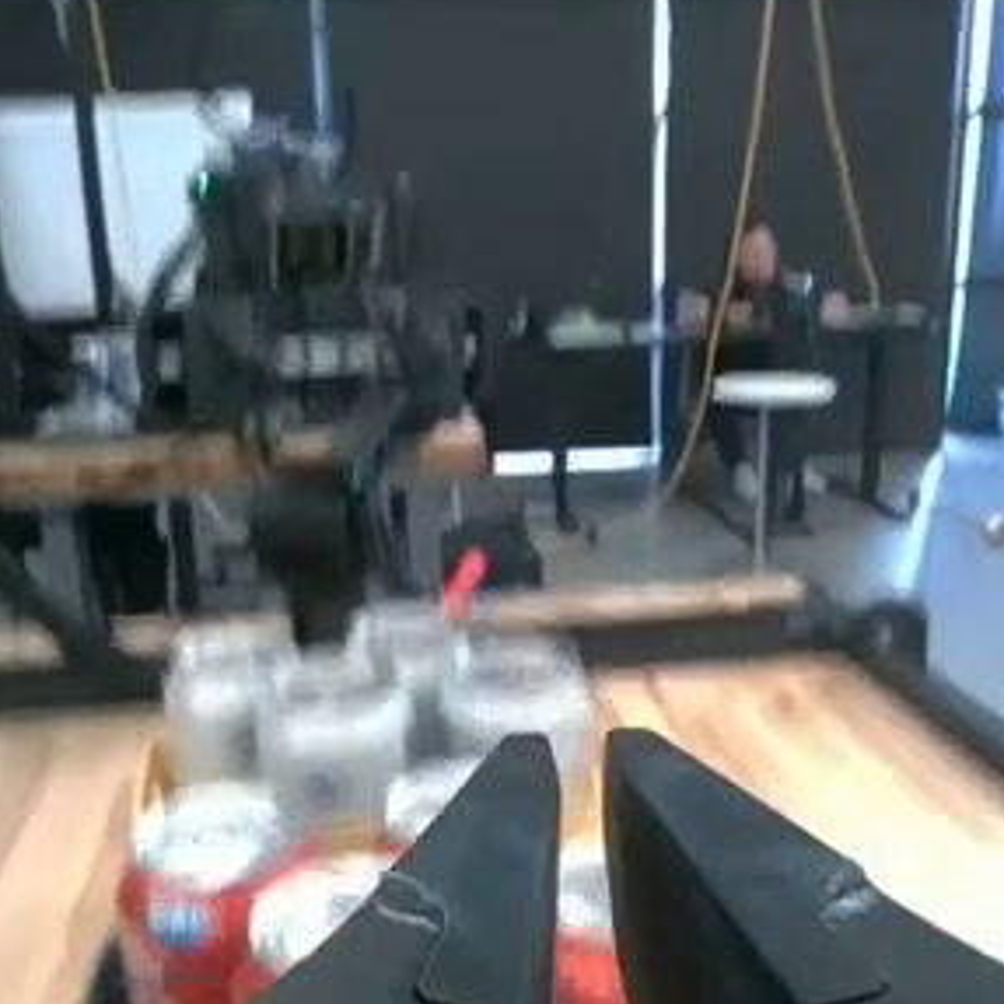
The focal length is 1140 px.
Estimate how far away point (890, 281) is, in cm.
431.6
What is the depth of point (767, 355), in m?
4.25
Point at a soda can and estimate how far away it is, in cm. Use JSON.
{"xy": [208, 851], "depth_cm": 36.4}
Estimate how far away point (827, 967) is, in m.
0.06
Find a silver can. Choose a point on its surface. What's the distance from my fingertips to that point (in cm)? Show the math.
Where the fingertips would meet: pixel (608, 794), depth ~ 10.9 cm
Silver can: pixel (341, 711), depth ~ 47.7 cm
Ahead = object depth - fingertip depth = 47.7 - 10.9 = 36.8 cm
Right of the fingertips ~ -7.6 cm
Down from the fingertips ~ 2.8 cm
Distance = sqrt(ahead**2 + right**2 + down**2) = sqrt(36.8**2 + (-7.6)**2 + 2.8**2) = 37.7 cm
